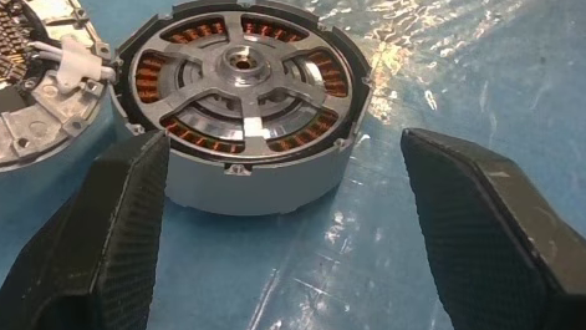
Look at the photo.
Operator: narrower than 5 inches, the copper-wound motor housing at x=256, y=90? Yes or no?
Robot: yes
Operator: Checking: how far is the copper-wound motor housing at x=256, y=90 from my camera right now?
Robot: 17.4 centimeters
